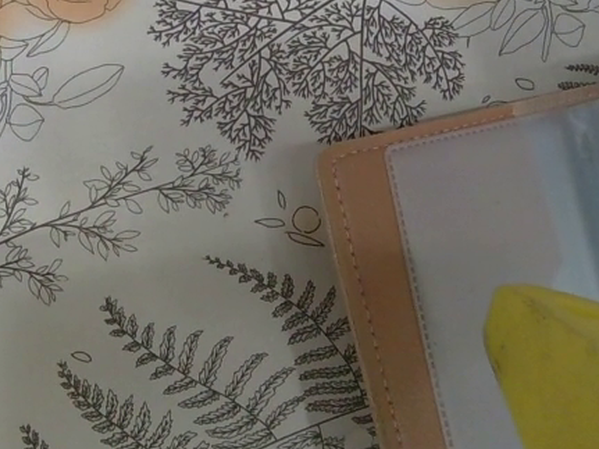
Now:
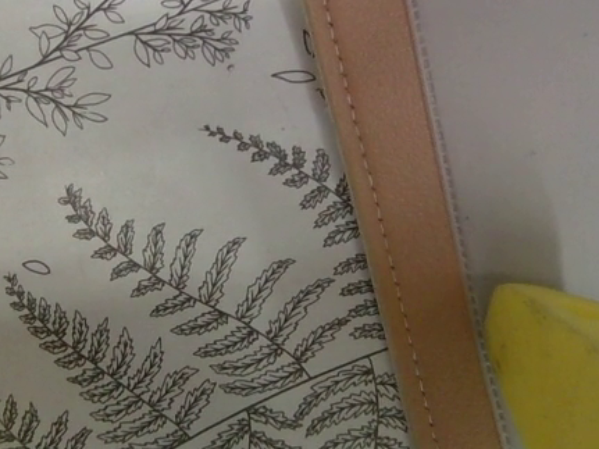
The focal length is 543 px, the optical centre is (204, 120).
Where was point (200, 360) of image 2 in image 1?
[198, 427]
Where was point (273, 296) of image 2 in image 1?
[251, 380]
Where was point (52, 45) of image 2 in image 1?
[99, 194]
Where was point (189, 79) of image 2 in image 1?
[196, 223]
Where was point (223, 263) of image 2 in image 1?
[216, 355]
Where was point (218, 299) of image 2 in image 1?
[213, 381]
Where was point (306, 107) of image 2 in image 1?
[278, 245]
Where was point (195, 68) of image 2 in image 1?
[201, 215]
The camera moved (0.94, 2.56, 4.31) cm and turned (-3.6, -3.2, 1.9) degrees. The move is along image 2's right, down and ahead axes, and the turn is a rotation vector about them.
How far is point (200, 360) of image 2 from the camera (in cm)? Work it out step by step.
Match in image 1: (198, 427)
Lens distortion: small
With the camera's turn undone = (198, 427) rotated by (3.6, 3.2, -1.9) degrees = (237, 383)
Disparity in x = 237 - 200 = 37 px
Pixels from centre = 237 - 204 = 33 px
Depth = (focal length × move right - pixels from centre × move ahead) / disparity = (543 × 0.94 - 33 × 4.31) / 37 = (510.42 - 142.23) / 37 = 368.19 / 37 = 10.0 cm
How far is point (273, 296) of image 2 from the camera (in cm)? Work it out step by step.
Match in image 1: (251, 380)
Lens distortion: small
With the camera's turn undone = (251, 380) rotated by (3.6, 3.2, -1.9) degrees = (288, 339)
Disparity in y = 339 - 296 = 43 px
Pixels from centre = 339 - 120 = 219 px
Depth = (focal length × move down - pixels from centre × move ahead) / disparity = (543 × 2.56 - 219 × 4.31) / 43 = (1390.08 - 943.89) / 43 = 446.19 / 43 = 10.4 cm
